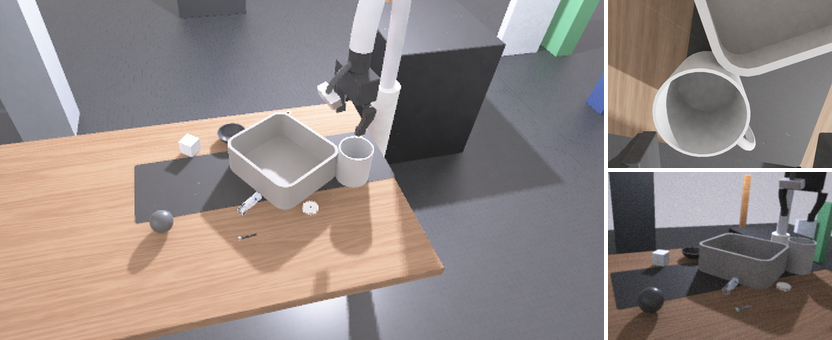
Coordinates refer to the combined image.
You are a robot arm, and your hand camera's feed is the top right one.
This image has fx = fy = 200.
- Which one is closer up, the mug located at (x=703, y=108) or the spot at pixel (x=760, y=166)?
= mug located at (x=703, y=108)
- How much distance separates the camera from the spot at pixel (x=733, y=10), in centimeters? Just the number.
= 24.0
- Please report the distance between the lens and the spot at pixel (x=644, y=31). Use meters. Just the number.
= 0.251
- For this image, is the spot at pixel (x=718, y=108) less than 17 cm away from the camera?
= No
